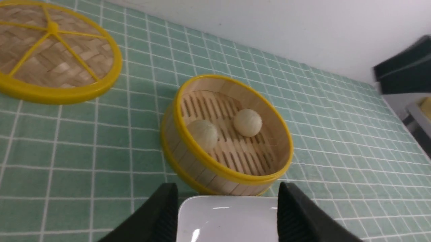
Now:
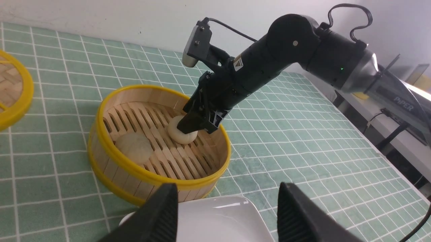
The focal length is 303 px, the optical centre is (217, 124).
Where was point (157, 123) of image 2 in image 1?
[224, 114]
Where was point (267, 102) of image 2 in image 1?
[332, 111]
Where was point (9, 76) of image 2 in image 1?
[103, 51]
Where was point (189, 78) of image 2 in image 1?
[257, 75]
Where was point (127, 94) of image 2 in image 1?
[201, 82]
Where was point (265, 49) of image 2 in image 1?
moved
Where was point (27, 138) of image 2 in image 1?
[111, 109]
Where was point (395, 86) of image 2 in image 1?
moved
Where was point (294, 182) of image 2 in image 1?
[350, 196]
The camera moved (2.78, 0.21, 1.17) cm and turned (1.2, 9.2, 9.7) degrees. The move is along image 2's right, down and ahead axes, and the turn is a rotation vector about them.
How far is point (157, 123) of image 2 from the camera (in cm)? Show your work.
Match in image 1: (224, 114)
Lens distortion: small
Without the rotation = (224, 114) rotated by (-1.2, -9.2, -9.7) degrees = (174, 123)
Parallax in x = 174 - 157 = 17 px
Pixels from centre = 174 - 217 = -43 px
Depth = (focal length · move right - pixels from centre · move ahead) / parallax = (303 · 2.78 - (-43) · 1.17) / 17 = (842.34 - (-50.31)) / 17 = 892.65 / 17 = 52.5 cm
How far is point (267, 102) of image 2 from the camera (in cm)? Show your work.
Match in image 1: (332, 111)
Lens distortion: small
Without the rotation = (332, 111) rotated by (-1.2, -9.2, -9.7) degrees = (276, 103)
Parallax in x = 276 - 267 = 9 px, too small to triangulate
Estimated depth ≈ 86.7 cm
